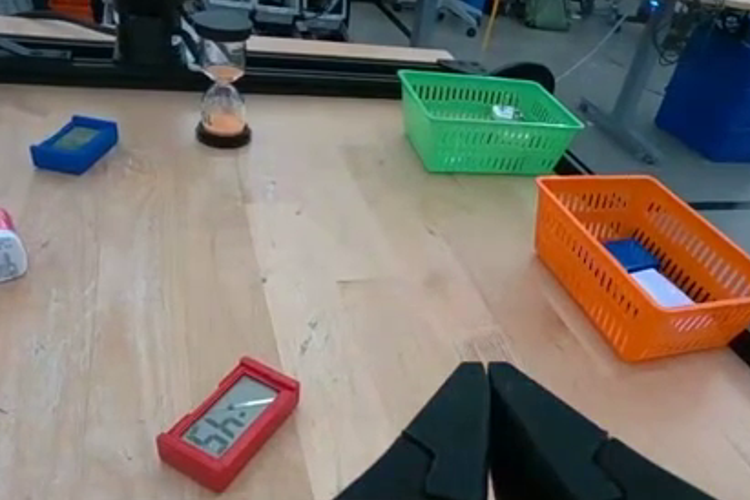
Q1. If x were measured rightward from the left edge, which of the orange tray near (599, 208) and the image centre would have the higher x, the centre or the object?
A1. the object

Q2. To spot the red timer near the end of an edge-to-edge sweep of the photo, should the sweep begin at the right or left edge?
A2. right

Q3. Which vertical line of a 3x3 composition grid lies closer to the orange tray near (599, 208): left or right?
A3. right

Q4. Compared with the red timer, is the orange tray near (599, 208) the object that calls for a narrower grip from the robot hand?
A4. no

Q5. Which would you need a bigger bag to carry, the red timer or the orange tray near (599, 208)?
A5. the orange tray

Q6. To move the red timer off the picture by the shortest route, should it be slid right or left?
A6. left

